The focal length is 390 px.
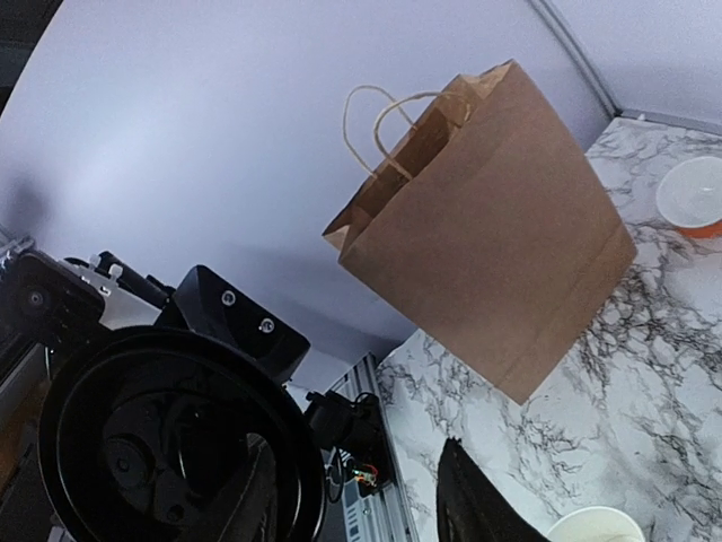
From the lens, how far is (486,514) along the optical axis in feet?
0.199

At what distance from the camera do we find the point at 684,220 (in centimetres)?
35.4

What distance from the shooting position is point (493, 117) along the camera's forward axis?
32.2cm

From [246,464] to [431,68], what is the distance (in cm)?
65.6

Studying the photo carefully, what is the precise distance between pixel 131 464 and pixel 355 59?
622 mm

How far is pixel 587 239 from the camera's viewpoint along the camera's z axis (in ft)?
1.281

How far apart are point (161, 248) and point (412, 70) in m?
0.543

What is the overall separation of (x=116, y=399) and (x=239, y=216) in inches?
22.84

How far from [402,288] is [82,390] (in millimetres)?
288

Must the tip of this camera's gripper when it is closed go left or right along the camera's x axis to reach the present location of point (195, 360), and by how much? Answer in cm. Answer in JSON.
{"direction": "left", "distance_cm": 4.7}

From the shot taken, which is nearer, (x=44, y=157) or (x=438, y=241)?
(x=438, y=241)

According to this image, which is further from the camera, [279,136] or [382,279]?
[279,136]

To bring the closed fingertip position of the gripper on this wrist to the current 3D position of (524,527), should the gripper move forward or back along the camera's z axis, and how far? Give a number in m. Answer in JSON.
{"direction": "back", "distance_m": 0.038}

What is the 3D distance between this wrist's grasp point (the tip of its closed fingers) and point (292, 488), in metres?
0.025

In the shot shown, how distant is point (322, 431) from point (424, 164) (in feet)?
1.298

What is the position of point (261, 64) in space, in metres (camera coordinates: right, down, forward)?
(-0.145, -0.325, 0.557)

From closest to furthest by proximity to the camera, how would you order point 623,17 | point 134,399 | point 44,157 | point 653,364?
1. point 134,399
2. point 653,364
3. point 623,17
4. point 44,157

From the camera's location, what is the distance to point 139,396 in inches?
4.19

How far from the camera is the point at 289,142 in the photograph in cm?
61.6

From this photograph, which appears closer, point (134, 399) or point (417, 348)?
point (134, 399)

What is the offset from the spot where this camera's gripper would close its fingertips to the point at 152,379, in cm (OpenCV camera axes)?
(-6.3, -1.7, 1.4)

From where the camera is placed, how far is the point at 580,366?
40.4 cm

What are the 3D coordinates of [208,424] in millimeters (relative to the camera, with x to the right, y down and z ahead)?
(-45, 48, 109)

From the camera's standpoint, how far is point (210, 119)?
1.911 ft

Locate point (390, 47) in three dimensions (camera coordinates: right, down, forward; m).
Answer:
(0.064, -0.361, 0.569)

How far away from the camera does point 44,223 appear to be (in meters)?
0.607

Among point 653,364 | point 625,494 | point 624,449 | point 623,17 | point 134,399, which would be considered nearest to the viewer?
point 134,399
